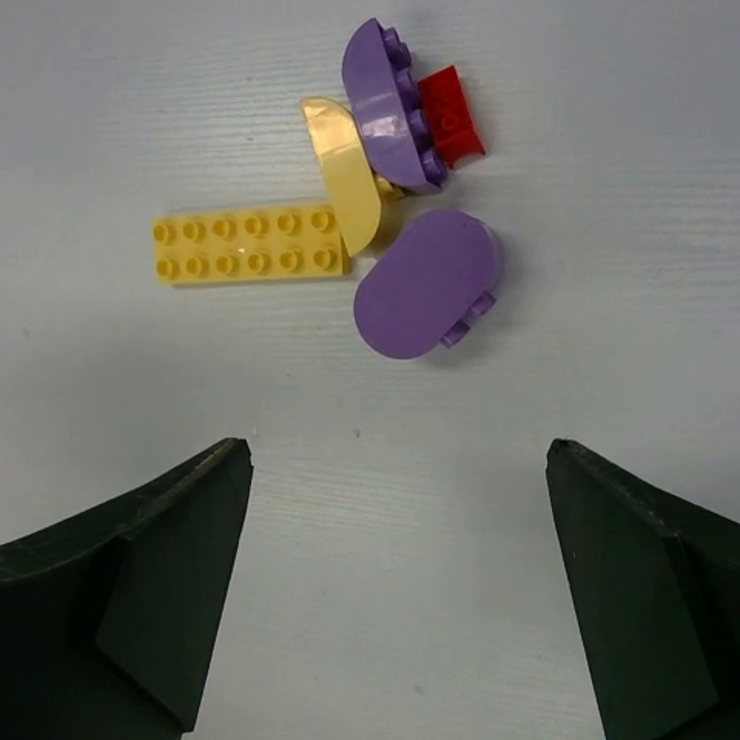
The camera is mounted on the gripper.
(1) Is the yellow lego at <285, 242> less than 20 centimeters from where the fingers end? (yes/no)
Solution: Yes.
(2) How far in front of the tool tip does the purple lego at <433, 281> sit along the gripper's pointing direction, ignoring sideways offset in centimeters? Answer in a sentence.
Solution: The axial distance from the jaws to the purple lego at <433, 281> is 9.3 centimeters.
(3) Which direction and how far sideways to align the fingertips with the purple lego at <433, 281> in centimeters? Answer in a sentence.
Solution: The side-to-side move that centers the gripper on the purple lego at <433, 281> is 1.4 centimeters right.
